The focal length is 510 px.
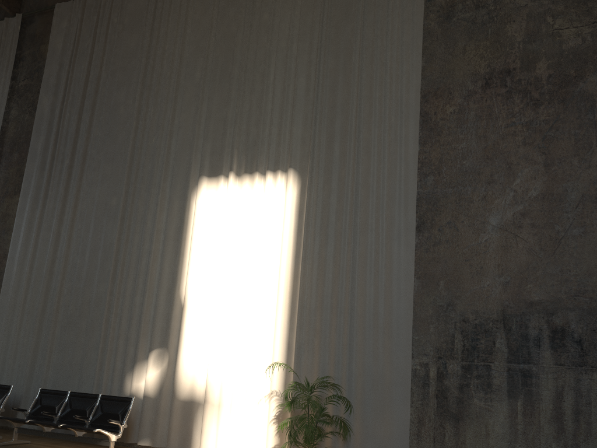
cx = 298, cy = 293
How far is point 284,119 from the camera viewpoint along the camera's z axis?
8.12m

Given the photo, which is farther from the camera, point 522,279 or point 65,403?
point 65,403

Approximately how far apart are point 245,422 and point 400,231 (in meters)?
3.46

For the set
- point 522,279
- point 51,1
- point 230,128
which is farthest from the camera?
point 51,1

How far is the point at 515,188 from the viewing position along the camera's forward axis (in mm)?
6772

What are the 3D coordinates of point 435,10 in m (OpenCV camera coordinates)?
(2.07, -4.25, 7.71)

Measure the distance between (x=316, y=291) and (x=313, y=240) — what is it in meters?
0.77

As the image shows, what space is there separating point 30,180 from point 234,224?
4.79m

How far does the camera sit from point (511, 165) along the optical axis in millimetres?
6856

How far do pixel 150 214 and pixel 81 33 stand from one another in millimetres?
4576

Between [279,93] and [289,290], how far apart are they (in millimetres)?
3282

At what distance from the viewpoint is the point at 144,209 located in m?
8.86

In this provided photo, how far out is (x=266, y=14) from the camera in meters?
8.69

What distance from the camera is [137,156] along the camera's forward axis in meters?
9.08

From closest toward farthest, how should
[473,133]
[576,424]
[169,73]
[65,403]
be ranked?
[576,424]
[473,133]
[65,403]
[169,73]

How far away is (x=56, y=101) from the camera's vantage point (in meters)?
10.3

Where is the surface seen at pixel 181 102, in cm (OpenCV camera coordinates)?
(-208, -338, 908)

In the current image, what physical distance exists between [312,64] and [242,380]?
506cm

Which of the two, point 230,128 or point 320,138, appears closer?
point 320,138

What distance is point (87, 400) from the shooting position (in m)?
7.53

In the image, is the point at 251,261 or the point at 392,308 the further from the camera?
the point at 251,261

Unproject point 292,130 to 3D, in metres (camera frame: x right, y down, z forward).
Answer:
(-0.10, -2.54, 8.00)

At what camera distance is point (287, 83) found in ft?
27.0
